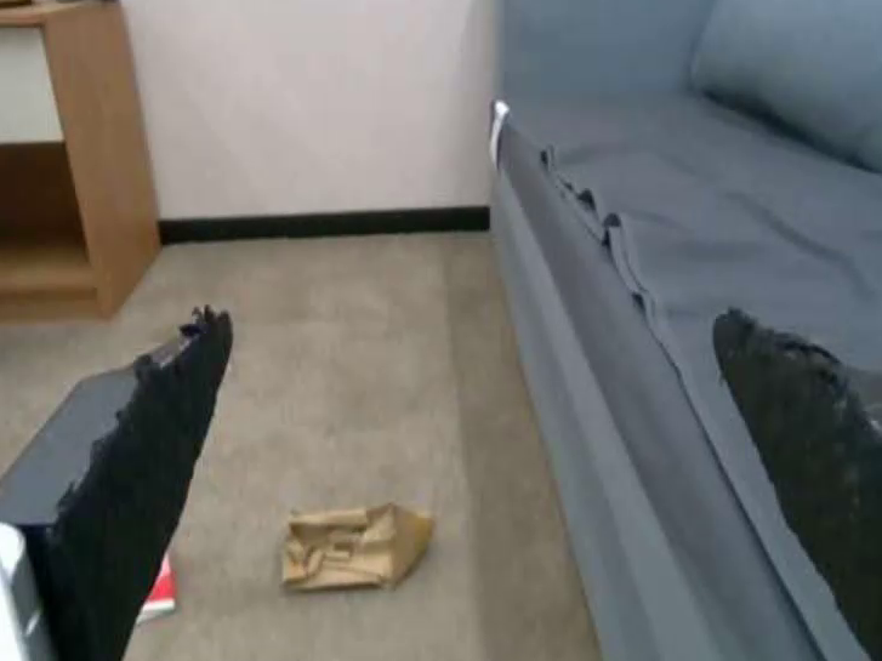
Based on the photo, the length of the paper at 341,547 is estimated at 0.175 m.
